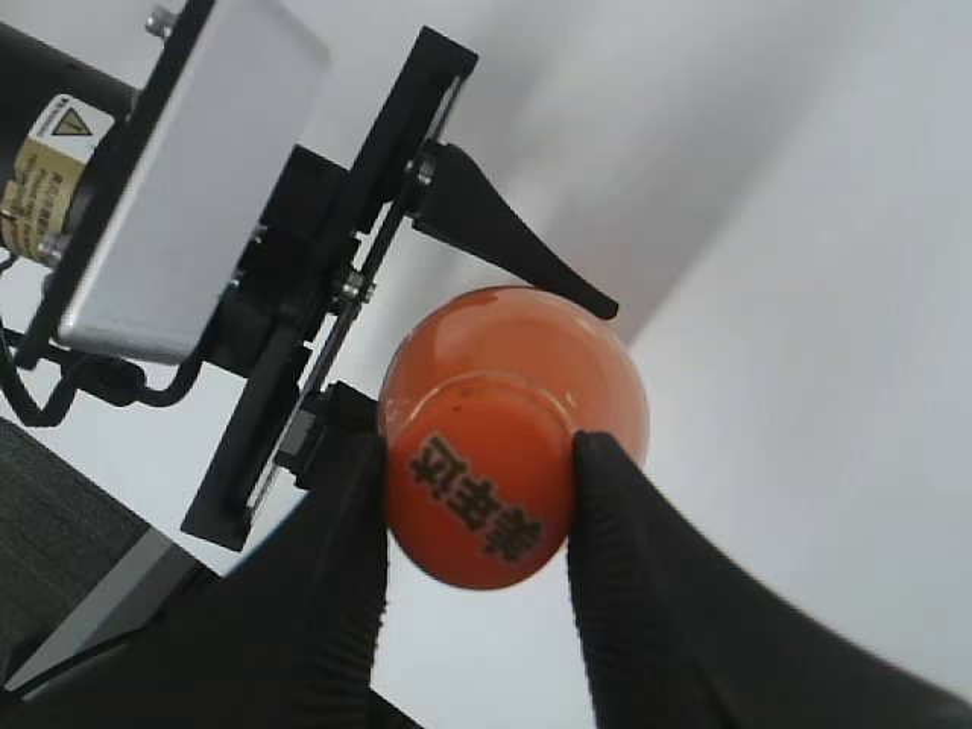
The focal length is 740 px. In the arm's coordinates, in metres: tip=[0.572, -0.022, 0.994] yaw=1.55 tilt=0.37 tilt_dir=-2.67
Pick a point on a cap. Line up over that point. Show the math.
Cap: pixel (477, 500)
Where the gripper would land: (482, 493)
Error right in the picture ≈ 0.001 m
Error up in the picture ≈ 0.002 m
Picture right, in the arm's axes = (cos(yaw), sin(yaw)) = (cos(1.55), sin(1.55)) = (0.021, 1.000)
Picture up, in the arm's axes = (-sin(yaw), cos(yaw)) = (-1.000, 0.021)
Move = error right * picture right + error up * picture up = 0.001 * (0.021, 1.000) + 0.002 * (-1.000, 0.021) = (-0.002, 0.001) m
Target = tip + move = (0.572, -0.022) + (-0.002, 0.001) = (0.570, -0.021) m
Distance to move = sqrt((-0.002)^2 + 0.001^2) = 0.002 m
Lined up already (within 0.02 m)? 0.002 < 0.02, so yes
